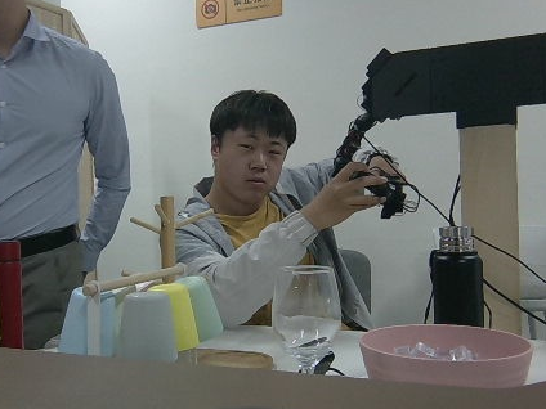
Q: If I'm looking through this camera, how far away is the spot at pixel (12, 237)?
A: ~46.5 inches.
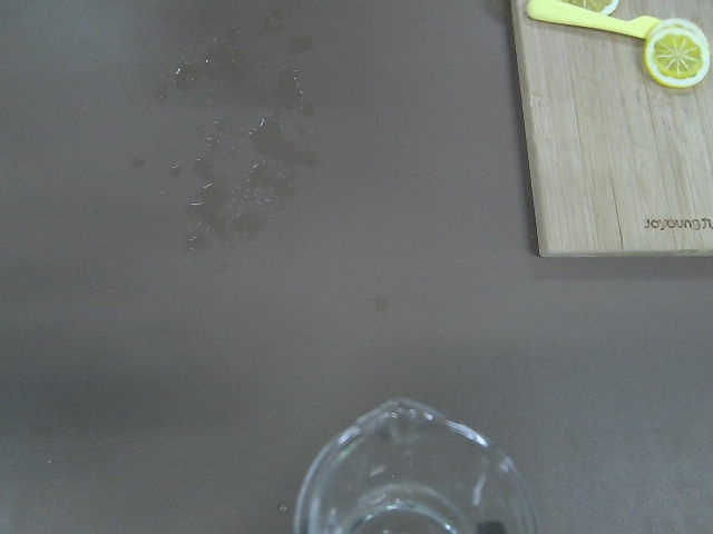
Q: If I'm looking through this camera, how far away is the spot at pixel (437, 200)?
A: ~17.9 inches.
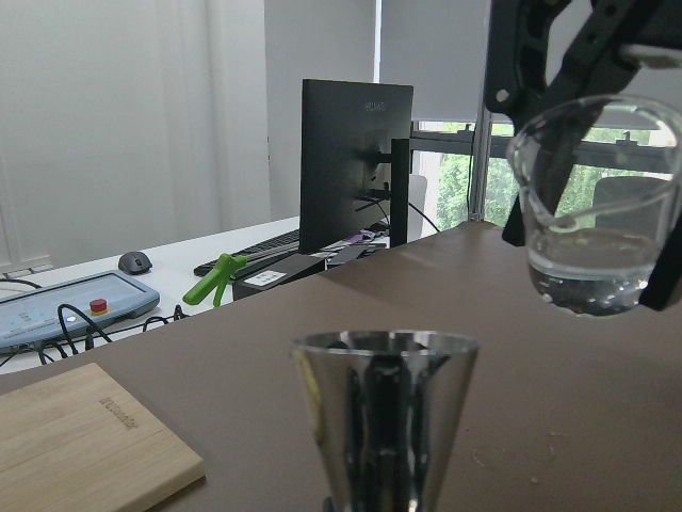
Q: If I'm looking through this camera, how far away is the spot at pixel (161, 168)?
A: ~107.3 inches.
